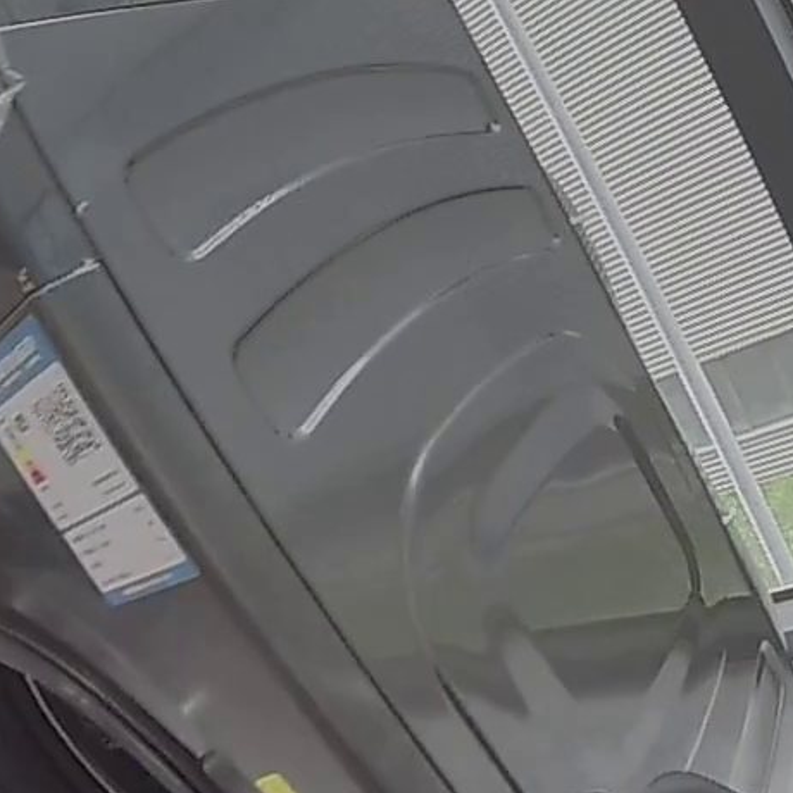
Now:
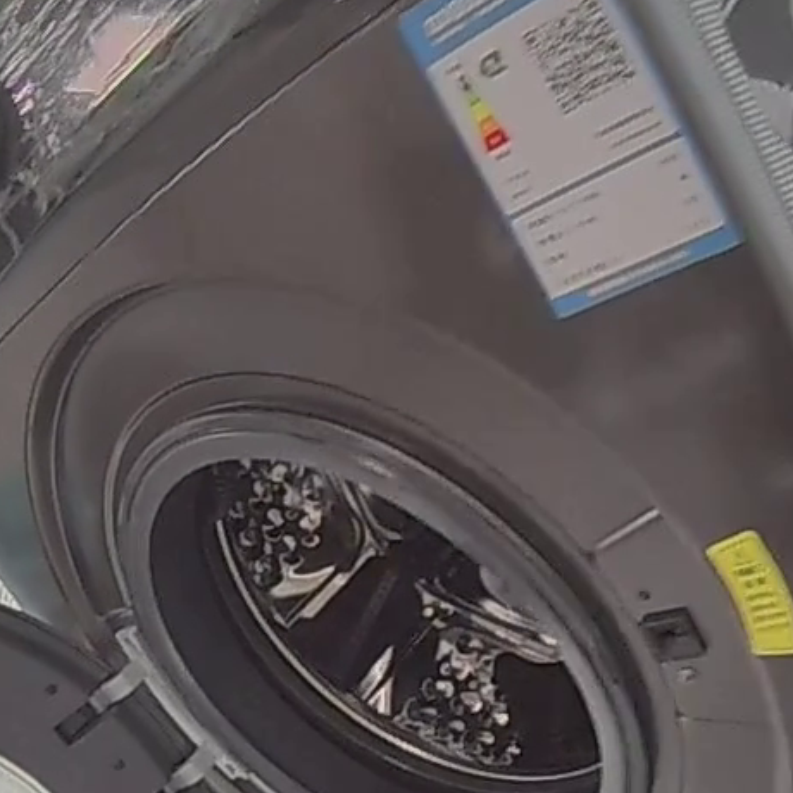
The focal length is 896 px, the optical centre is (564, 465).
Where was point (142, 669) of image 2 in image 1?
out of view
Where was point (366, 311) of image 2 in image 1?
[12, 570]
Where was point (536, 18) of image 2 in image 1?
[36, 394]
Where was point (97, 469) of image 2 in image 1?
out of view
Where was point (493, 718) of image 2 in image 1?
out of view
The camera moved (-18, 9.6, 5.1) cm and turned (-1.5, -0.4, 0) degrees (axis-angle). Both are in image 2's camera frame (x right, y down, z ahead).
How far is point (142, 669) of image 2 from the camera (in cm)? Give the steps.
In image 1: out of view, so can't triangulate
Estimated depth ≈ 55.1 cm
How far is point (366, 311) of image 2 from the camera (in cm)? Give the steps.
In image 1: (12, 570)
Lens distortion: too large to triangulate
Estimated depth ≈ 32.6 cm
